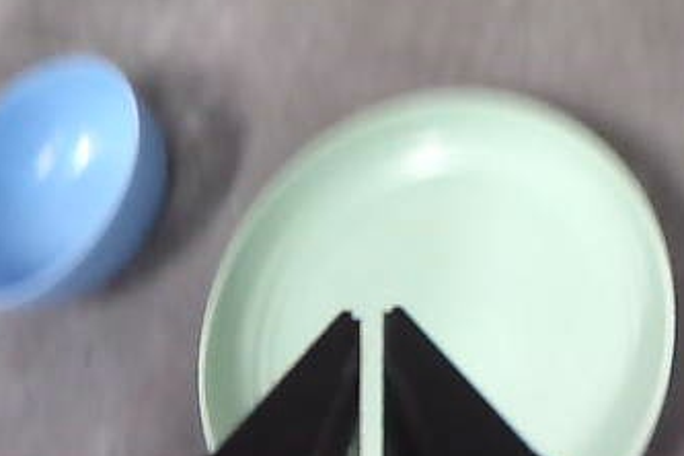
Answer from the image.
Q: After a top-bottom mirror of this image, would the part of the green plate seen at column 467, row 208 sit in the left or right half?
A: right
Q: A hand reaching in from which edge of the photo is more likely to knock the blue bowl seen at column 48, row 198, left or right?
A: left
